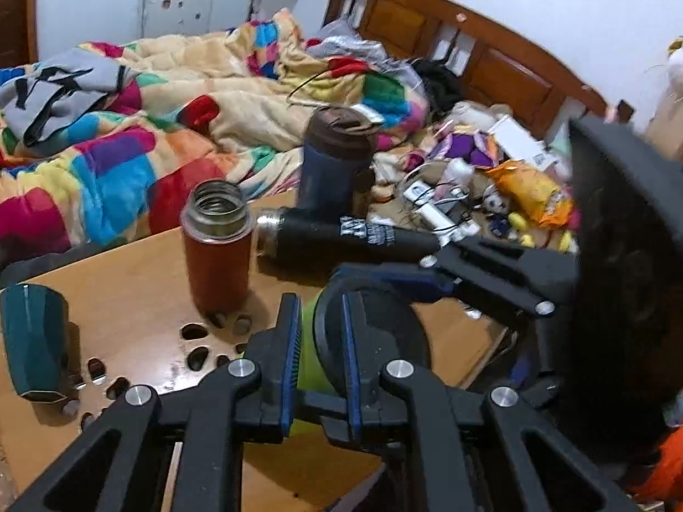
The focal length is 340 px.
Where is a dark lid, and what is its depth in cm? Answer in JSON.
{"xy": [339, 130], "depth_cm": 33.5}
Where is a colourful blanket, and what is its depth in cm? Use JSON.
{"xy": [138, 186], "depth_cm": 49.9}
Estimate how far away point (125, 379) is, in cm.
24.0
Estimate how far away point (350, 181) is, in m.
0.369
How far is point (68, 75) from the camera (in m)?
0.584
